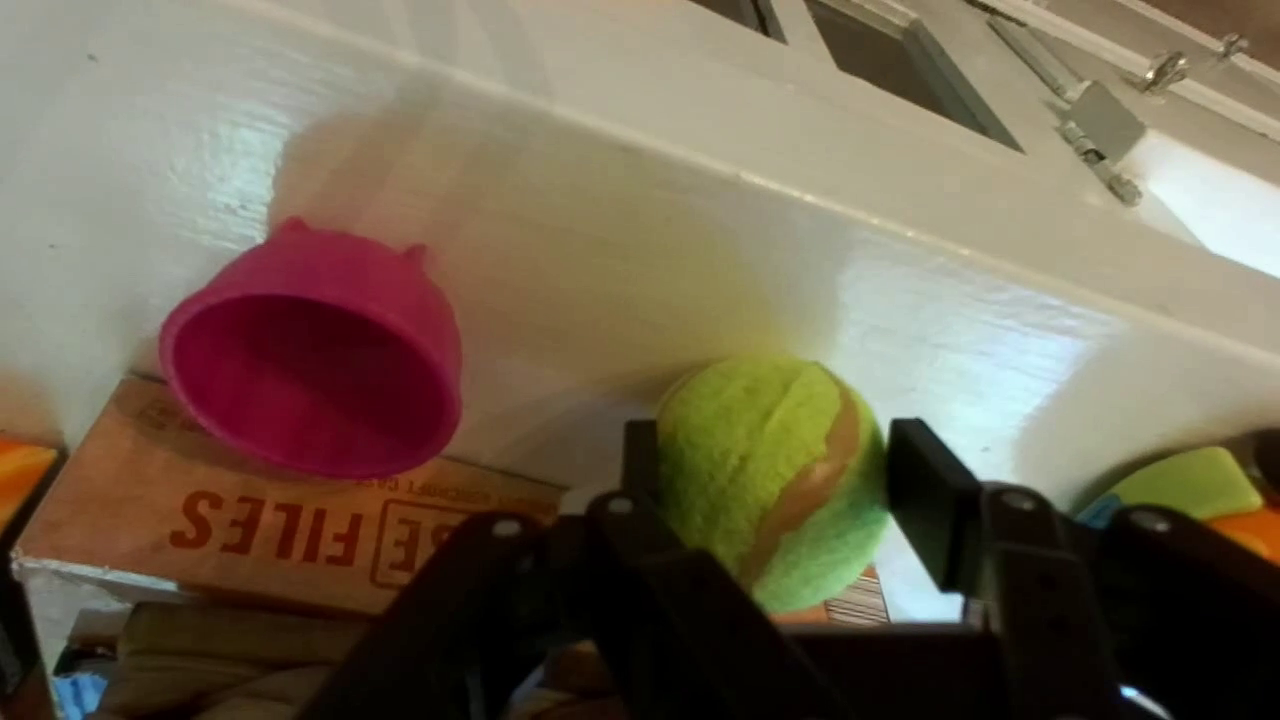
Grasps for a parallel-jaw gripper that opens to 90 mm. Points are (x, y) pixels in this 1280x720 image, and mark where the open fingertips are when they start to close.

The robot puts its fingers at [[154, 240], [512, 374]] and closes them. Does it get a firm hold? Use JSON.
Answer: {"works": true}

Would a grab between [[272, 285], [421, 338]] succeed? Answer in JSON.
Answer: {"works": false, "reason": "too_narrow"}

